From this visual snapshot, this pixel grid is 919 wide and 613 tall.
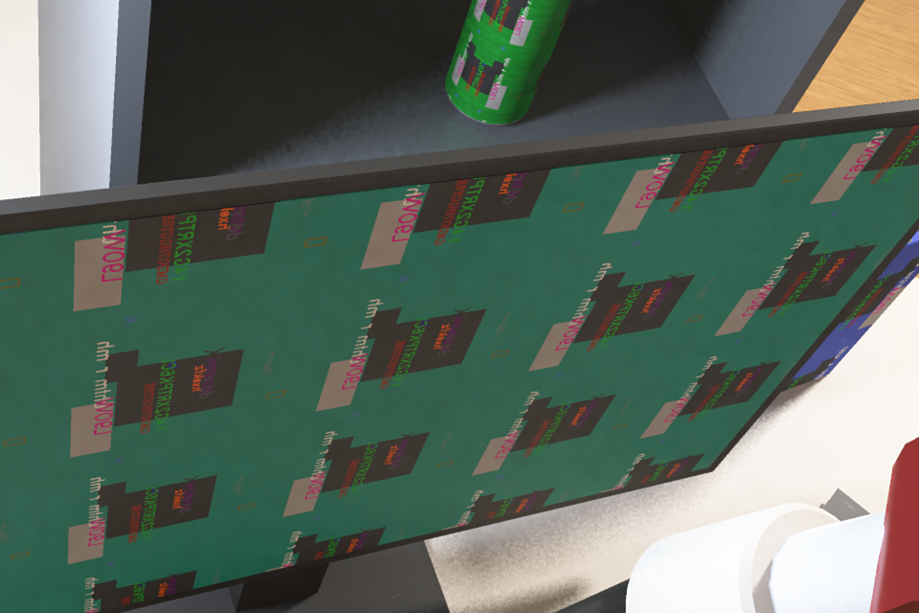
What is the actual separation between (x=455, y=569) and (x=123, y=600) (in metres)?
0.252

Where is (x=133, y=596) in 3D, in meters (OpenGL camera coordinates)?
(-0.181, -0.161, -0.719)

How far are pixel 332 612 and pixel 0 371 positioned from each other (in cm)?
39.8

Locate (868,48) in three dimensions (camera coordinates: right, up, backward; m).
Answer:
(0.909, 0.573, -2.880)

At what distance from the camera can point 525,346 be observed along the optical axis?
631 millimetres

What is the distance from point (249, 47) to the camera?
75.9cm

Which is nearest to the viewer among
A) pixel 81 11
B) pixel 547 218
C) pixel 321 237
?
pixel 321 237

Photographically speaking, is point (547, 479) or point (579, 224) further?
point (547, 479)

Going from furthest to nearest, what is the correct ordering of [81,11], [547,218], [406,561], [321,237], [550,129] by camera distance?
[406,561]
[550,129]
[81,11]
[547,218]
[321,237]

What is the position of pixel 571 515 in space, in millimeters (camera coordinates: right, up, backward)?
(81, -151, -937)

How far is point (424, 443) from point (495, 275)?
6.00 inches

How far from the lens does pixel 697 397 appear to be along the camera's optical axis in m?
0.766

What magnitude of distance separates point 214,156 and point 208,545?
0.210 metres

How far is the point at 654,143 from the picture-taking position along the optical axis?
0.522m

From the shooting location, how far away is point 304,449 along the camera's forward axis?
64.1 centimetres

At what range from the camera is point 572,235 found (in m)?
0.558

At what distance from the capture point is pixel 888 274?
933mm

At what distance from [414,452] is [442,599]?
211mm

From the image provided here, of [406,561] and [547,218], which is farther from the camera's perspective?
[406,561]

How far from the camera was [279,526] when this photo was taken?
2.324ft

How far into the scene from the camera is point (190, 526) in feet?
2.195

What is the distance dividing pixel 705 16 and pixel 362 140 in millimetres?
254
